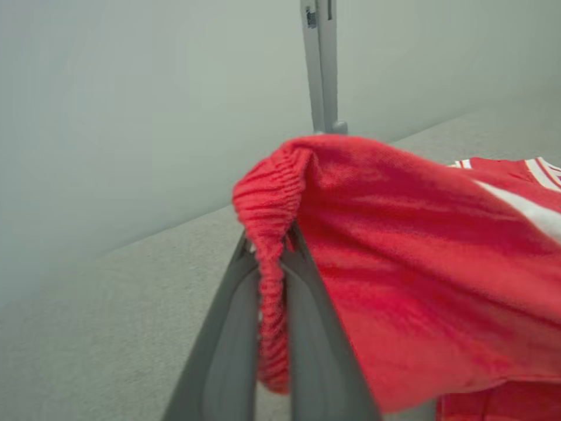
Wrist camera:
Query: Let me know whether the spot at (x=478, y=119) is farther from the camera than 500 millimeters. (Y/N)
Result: N.
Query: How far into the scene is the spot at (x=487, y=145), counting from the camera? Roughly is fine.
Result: Approximately 32 centimeters.
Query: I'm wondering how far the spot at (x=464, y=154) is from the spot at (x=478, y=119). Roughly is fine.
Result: About 8 centimeters apart.
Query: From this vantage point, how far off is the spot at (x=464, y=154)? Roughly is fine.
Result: Approximately 32 centimeters.
